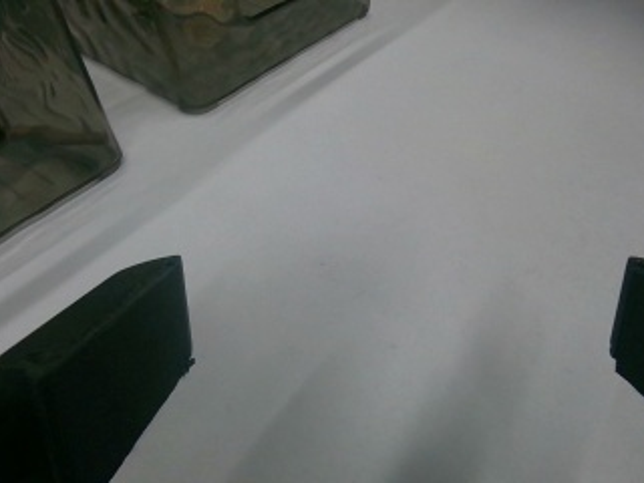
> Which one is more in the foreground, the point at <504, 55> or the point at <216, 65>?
point at <216, 65>
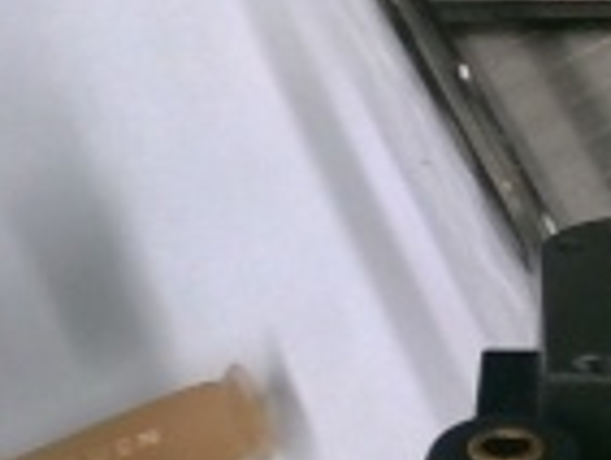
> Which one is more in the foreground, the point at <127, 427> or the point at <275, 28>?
point at <127, 427>
